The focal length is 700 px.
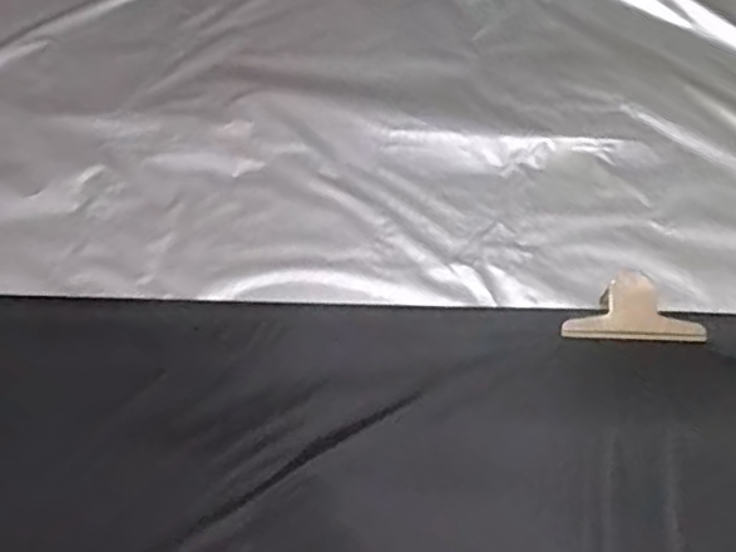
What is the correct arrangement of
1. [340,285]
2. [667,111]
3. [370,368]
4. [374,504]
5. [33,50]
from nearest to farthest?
[374,504] < [370,368] < [340,285] < [667,111] < [33,50]

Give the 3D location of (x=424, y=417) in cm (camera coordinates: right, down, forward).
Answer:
(5.3, 13.2, 65.9)

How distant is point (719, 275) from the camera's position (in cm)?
77.7

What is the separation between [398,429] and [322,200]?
338mm

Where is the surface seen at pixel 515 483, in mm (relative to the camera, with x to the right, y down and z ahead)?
(130, 183, 622)

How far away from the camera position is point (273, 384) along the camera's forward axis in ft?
2.238

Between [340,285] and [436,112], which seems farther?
[436,112]

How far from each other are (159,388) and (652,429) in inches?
18.56

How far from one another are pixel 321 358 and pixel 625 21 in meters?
0.739

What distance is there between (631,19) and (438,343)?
2.216ft

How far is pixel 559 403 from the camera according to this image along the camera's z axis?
672 millimetres

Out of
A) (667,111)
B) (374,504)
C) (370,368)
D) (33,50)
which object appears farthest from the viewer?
(33,50)

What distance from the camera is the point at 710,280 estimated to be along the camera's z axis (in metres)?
0.772

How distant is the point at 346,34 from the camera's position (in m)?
1.076

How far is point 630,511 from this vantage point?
2.003ft

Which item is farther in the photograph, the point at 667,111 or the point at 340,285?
the point at 667,111

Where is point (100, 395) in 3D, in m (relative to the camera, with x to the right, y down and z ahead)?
(-0.258, 0.116, 0.681)

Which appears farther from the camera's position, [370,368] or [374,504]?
[370,368]

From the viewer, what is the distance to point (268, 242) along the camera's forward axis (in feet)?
2.692

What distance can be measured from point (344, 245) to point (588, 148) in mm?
350

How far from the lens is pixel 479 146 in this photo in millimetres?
915

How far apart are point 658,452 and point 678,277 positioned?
0.217 metres

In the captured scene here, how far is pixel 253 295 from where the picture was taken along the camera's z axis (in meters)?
0.759
